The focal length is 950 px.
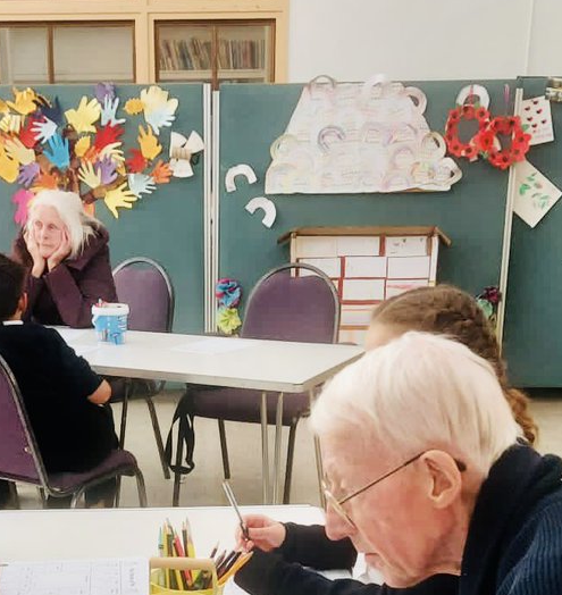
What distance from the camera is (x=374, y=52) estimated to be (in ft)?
20.7

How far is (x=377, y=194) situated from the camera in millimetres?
5438

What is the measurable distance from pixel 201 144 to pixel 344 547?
409 centimetres

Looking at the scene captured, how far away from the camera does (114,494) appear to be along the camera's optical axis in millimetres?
3173

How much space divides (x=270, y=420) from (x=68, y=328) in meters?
0.93

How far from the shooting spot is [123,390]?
12.6 feet

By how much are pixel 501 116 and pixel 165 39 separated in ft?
7.24

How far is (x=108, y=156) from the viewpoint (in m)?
5.34

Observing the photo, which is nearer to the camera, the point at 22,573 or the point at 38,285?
the point at 22,573

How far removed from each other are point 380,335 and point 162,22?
4896mm

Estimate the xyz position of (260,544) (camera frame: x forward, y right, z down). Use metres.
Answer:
(1.46, -0.03, 0.39)

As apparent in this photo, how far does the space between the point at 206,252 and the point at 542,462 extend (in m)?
4.54

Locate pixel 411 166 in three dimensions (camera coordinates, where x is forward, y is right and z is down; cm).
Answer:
(540, 69, -69)

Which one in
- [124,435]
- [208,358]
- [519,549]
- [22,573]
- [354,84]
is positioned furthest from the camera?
[354,84]

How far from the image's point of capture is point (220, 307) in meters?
5.39

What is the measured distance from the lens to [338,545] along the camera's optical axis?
59.4 inches

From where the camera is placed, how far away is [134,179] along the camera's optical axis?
536 cm

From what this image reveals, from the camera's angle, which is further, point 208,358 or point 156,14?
point 156,14

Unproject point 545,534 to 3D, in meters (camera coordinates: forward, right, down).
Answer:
(0.87, 0.24, 0.22)

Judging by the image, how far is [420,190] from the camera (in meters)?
5.42

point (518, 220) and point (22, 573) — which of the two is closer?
point (22, 573)

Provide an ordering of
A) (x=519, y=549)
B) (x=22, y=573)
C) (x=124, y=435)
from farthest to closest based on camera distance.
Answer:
(x=124, y=435), (x=22, y=573), (x=519, y=549)

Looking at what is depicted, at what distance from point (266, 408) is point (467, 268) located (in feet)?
7.85
